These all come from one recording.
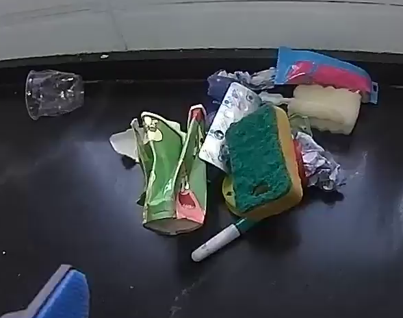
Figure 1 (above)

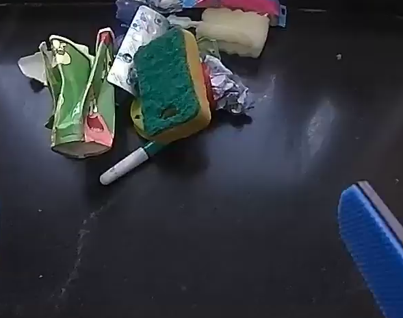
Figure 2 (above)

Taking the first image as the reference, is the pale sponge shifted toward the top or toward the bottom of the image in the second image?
toward the top
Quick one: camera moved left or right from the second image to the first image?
left
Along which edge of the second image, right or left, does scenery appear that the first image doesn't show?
right
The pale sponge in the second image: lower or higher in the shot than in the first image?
higher
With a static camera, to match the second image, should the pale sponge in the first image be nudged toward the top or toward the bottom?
toward the top
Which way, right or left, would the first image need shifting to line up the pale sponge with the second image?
left
